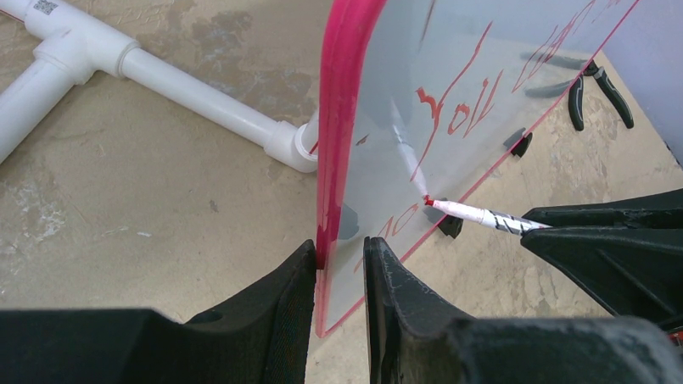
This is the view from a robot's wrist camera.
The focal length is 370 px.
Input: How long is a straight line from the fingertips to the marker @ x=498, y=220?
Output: 101 mm.
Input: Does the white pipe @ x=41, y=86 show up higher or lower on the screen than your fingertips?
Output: Higher.
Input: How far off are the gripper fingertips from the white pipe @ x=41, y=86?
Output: approx 258 mm
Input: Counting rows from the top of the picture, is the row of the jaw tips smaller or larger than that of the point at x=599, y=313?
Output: Smaller.
